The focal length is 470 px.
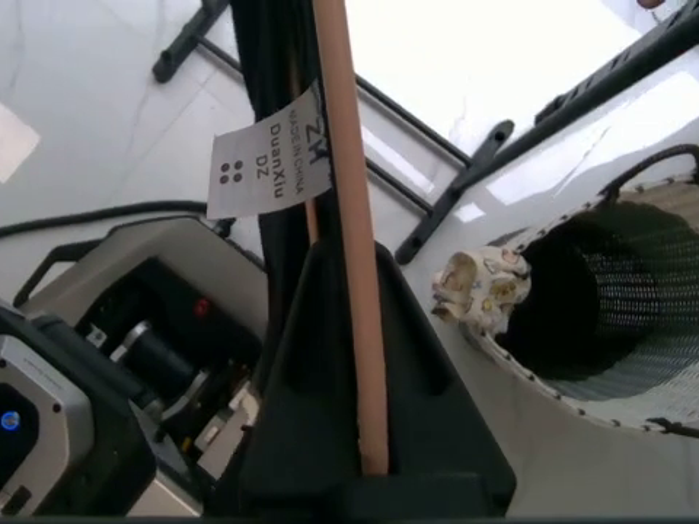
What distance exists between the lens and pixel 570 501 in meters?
1.131

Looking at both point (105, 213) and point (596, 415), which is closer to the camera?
point (596, 415)

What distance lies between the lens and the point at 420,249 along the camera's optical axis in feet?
3.576

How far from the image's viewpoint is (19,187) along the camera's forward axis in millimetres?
1048

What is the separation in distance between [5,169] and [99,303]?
0.515 metres

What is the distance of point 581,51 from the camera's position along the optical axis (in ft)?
3.746

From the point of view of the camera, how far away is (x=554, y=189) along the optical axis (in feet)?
3.743

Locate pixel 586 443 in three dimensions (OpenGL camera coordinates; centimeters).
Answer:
(54.1, -41.7, -113.5)

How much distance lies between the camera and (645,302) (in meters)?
1.012

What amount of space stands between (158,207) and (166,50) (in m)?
0.359

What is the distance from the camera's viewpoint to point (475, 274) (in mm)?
631

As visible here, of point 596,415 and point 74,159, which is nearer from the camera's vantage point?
point 596,415

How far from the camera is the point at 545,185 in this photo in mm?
1140

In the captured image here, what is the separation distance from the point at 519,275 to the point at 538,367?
0.411m

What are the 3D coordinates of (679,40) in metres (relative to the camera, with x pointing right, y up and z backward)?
(0.278, 0.188, -0.425)

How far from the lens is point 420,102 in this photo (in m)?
1.121

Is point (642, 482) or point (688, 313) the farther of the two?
point (642, 482)

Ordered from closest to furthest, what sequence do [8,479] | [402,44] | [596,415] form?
1. [8,479]
2. [596,415]
3. [402,44]

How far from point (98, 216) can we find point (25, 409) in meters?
0.773

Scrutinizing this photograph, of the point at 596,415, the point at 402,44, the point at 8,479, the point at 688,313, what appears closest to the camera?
the point at 8,479

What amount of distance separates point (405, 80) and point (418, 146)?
157mm

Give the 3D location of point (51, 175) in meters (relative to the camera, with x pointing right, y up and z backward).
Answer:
(-0.705, 0.206, -1.057)

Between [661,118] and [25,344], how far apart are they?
1.323 m
